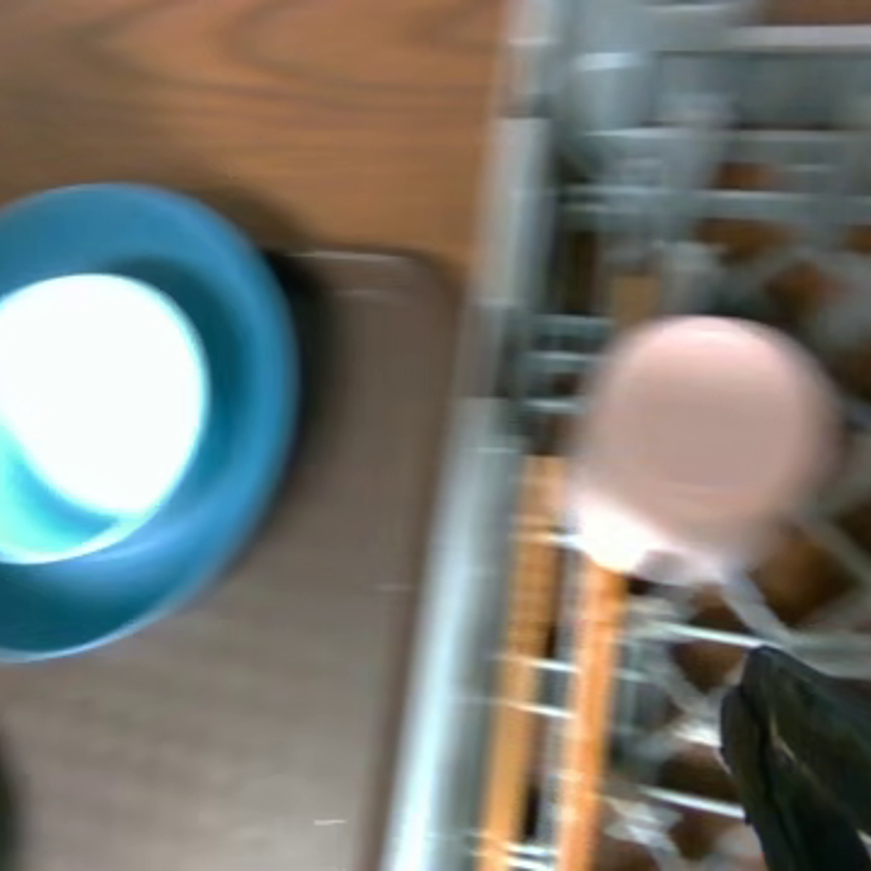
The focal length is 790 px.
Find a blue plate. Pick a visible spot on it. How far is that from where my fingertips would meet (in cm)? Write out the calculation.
Where the fingertips would meet: pixel (344, 720), depth ~ 9.5 cm
Blue plate: pixel (27, 613), depth ~ 32.6 cm
Ahead = object depth - fingertip depth = 32.6 - 9.5 = 23.1 cm
Right of the fingertips ~ -13.2 cm
Down from the fingertips ~ 4.1 cm
Total distance = sqrt(ahead**2 + right**2 + down**2) = sqrt(23.1**2 + (-13.2)**2 + 4.1**2) = 26.9 cm
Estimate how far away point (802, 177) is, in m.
0.31
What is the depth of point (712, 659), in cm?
27.3
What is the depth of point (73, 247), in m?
0.36
